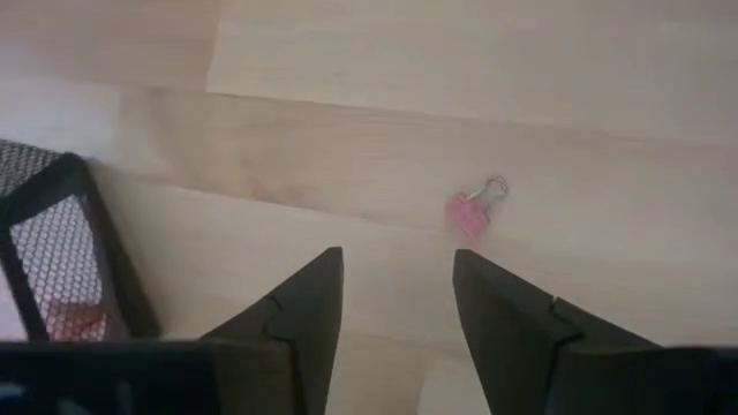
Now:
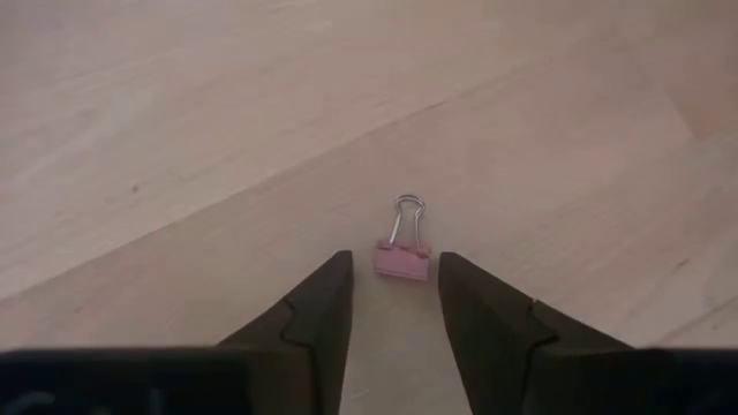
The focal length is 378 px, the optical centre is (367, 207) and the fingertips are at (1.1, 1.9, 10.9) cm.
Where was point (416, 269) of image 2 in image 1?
[473, 226]
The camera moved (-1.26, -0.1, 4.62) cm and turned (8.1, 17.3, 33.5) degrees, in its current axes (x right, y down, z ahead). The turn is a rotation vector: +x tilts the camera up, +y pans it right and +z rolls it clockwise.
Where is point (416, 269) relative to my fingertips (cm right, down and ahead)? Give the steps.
Same point in image 1: (473, 226)
Lens distortion: small
Without the rotation = (473, 226) rotated by (-8.1, -17.3, -33.5) degrees = (371, 248)
Shift in x = 371 - 416 = -45 px
Pixels from centre = 371 - 367 = 4 px
Depth = (focal length * move right - pixels from centre * move ahead) / shift = (378 * (-1.26) - 4 * 4.62) / (-45) = (-476.28 - 18.48) / (-45) = -494.76 / (-45) = 11.0 cm
Right of the camera = (x - centre x) * depth / focal length = (416 - 367) * 11.0 / 378 = 1.4 cm
Down from the camera = (y - centre y) * depth / focal length = (269 - 207) * 11.0 / 378 = 1.8 cm
Offset = (right, down, depth) - fingertips = (1.4, 1.8, 11.0) - (1.1, 1.9, 10.9) = (0.3, -0.1, 0.1) cm
Between the fingers? yes
